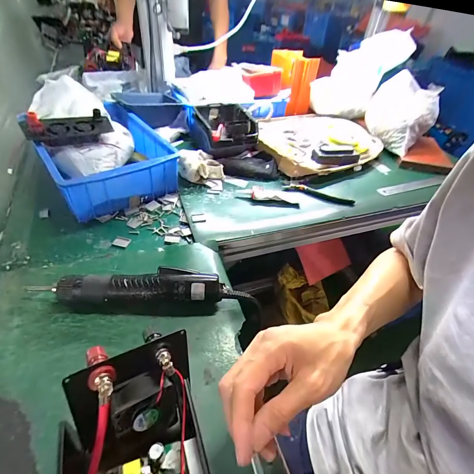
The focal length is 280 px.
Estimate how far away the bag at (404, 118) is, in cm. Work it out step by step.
Opposite edges: (443, 87), (385, 148)
True span across the line of sight ≈ 22.2 cm
Apparent span = sqrt((443 - 385)^2 + (148 - 87)^2) = 84 px
Distance from the camera = focal length * true span / apparent span = 280 * 22.2 / 84 = 74.0 cm
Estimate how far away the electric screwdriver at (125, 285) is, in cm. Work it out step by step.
Opposite edges: (27, 287), (223, 284)
True span across the line of sight ≈ 24.7 cm
Apparent span = sqrt((223 - 27)^2 + (287 - 284)^2) = 196 px
Distance from the camera = focal length * true span / apparent span = 280 * 24.7 / 196 = 35.3 cm
